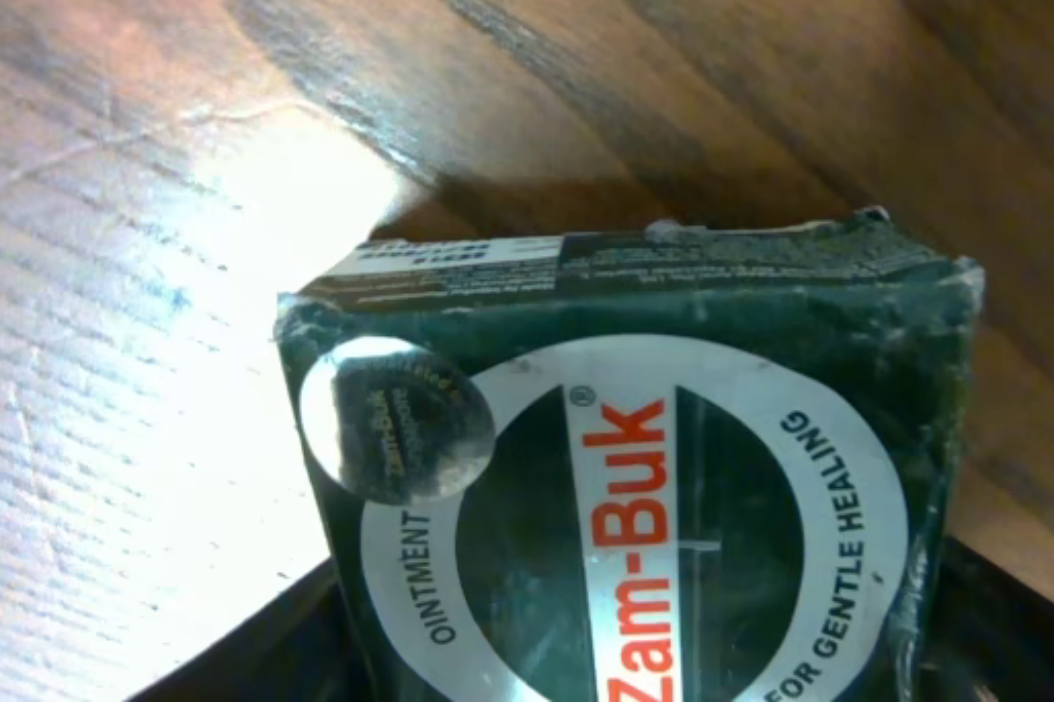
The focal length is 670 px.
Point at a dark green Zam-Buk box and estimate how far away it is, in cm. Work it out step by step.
Position in the image: (683, 549)
Endpoints: (308, 463), (958, 453)
Size in the image = sqrt((958 - 308)**2 + (463 - 453)**2) = 650 px
Physical size ~ 6.1 cm
Distance = focal length * physical size / size in the image = 670 * 6.1 / 650 = 6.3 cm
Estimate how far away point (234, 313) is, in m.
0.08
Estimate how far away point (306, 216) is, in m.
0.08
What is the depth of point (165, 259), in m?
0.08
